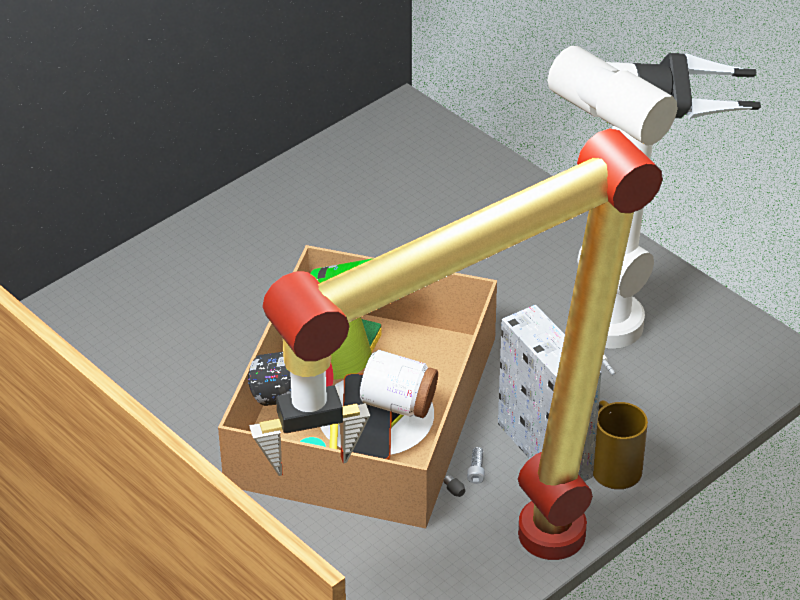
Prompt: How far back from the lens is pixel (503, 220) in centimeters? Just the number.
Response: 243

Prompt: Less than 100 cm from the camera: is that where pixel (680, 397) is?
Response: No.

Prompt: How far into the scene is the mug @ (619, 444), counting from the camera in centimeters? Just the number.
Response: 290

Prompt: how far the plug @ (454, 486) from the jar @ (398, 384)
(Unit: centimeters) Just the number.
Response: 16

